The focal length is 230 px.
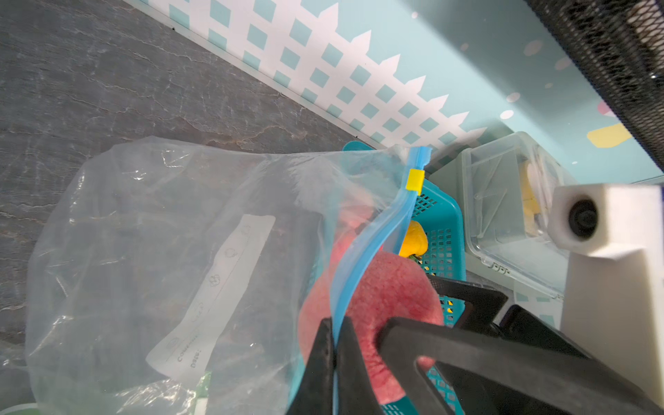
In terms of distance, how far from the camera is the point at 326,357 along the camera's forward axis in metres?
0.073

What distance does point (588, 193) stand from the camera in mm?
108

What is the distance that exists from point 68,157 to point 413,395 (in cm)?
39.1

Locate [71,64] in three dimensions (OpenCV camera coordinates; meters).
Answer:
(-0.327, -0.159, 0.288)

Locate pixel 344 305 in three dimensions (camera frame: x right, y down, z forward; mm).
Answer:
(4, 36, 86)

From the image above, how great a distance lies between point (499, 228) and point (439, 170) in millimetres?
194

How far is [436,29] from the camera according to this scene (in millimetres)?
347

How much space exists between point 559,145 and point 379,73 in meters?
0.418

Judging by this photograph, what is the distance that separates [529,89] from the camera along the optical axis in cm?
40.6

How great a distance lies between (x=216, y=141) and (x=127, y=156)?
0.345 ft

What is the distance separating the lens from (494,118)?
18.33 inches

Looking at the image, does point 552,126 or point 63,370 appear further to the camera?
point 552,126

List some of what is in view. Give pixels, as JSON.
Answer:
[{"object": "clear zip-top bag", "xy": [162, 233]}]

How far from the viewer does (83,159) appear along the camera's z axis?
0.878 ft

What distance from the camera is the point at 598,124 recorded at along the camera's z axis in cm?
44.1

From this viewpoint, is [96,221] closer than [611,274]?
No

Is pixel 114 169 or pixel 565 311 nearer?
pixel 565 311

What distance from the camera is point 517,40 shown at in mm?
346
